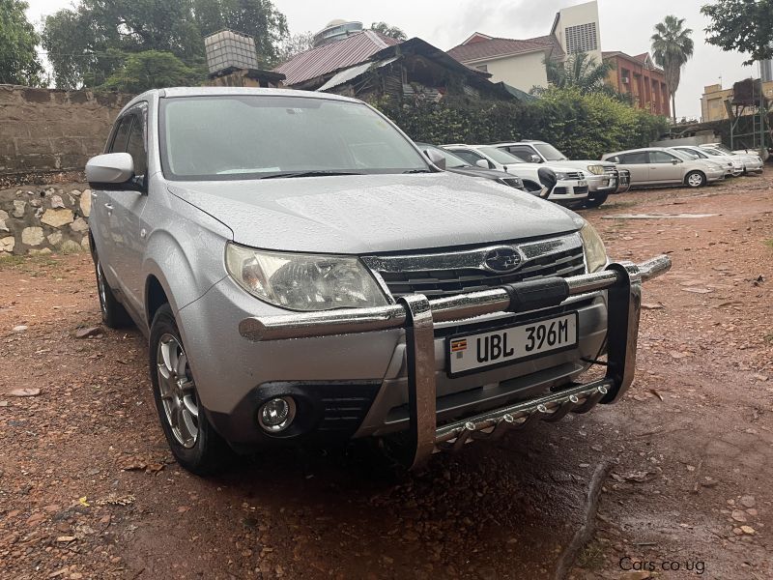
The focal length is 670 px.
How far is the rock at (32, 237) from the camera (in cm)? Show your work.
Endpoints: (21, 236), (44, 236)
True size ~ 30.5 cm
Apparent size = 44 - 21 = 23 px
Distance from the camera = focal length * true size / apparent size = 670 * 30.5 / 23 = 888.5 cm
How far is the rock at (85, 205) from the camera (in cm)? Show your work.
Endpoints: (85, 189), (84, 217)
True size ~ 38.2 cm
Apparent size = sqrt((85 - 84)**2 + (217 - 189)**2) = 28 px
Distance from the camera = focal length * true size / apparent size = 670 * 38.2 / 28 = 914.1 cm
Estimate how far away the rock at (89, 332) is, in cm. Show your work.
Endpoints: (75, 334), (102, 330)
True size ~ 20.4 cm
Apparent size = sqrt((102 - 75)**2 + (334 - 330)**2) = 27 px
Distance from the camera = focal length * true size / apparent size = 670 * 20.4 / 27 = 506.2 cm
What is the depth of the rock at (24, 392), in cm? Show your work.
Endpoints: (7, 393), (41, 392)
True size ~ 18.6 cm
Apparent size = sqrt((41 - 7)**2 + (393 - 392)**2) = 34 px
Distance from the camera = focal length * true size / apparent size = 670 * 18.6 / 34 = 366.5 cm
